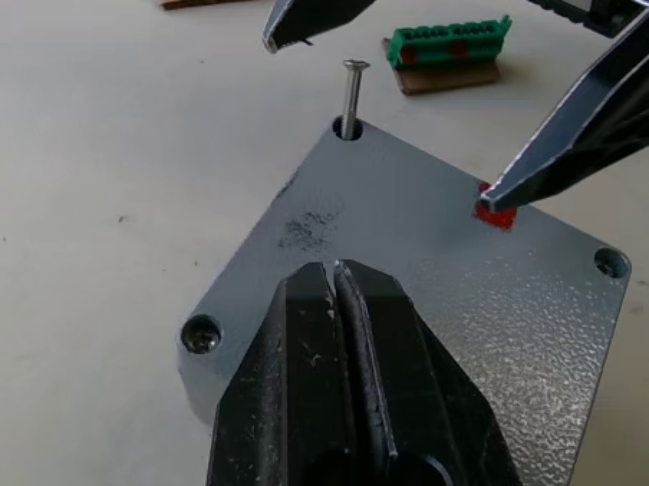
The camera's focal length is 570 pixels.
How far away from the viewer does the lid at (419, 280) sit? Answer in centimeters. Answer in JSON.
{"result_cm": 12.2}

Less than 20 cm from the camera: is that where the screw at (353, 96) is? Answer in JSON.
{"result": true}

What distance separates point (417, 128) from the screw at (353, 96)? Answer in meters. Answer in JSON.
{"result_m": 0.086}

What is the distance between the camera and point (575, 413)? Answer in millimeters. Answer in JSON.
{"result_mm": 112}

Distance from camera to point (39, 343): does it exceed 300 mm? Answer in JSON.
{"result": false}

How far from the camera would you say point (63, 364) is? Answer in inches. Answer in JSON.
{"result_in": 5.8}

